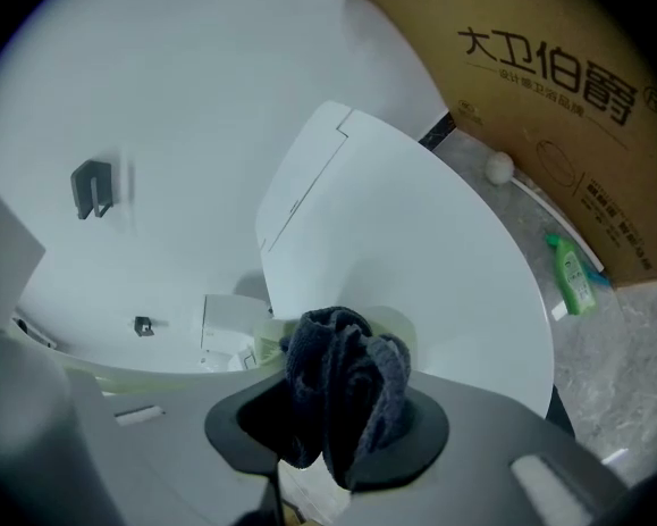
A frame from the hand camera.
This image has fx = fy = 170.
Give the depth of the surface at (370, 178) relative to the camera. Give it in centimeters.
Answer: 20.9
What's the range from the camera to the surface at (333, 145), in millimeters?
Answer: 276
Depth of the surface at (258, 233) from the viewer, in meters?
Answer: 0.488
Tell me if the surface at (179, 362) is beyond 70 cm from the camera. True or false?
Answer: True.
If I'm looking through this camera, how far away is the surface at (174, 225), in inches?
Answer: 20.8
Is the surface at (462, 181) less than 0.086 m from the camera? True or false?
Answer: False.
